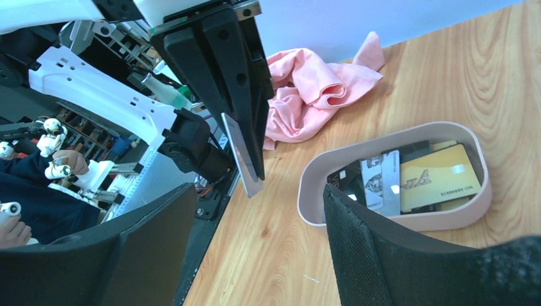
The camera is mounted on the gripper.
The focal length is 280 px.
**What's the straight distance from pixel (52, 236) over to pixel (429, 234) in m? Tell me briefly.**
They're about 1.127 metres apart.

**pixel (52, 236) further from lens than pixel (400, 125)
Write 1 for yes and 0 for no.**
1

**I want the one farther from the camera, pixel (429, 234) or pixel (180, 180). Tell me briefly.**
Pixel (180, 180), by depth.

